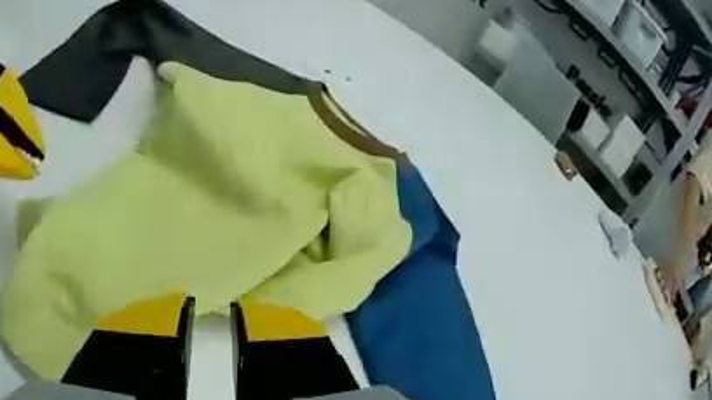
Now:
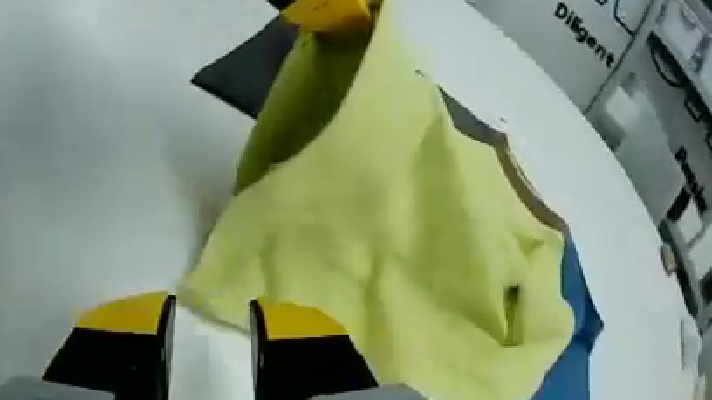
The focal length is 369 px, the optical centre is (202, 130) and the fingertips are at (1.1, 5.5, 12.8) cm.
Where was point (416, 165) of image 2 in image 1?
[222, 128]
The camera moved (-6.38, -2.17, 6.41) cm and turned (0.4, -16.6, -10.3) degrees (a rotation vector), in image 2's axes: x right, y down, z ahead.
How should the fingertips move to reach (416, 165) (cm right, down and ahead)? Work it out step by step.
Match in image 1: (222, 128)
Lens distortion: too large to triangulate
Depth by eye ≈ 21.9 cm
Right of the camera ≈ 14.4 cm
Down from the camera ≈ 2.3 cm
Offset = (right, down, depth) - fingertips = (14.4, 2.3, 21.9) - (1.1, 5.5, 12.8) = (13.3, -3.2, 9.1) cm
Is that point where the fingertips would close? no
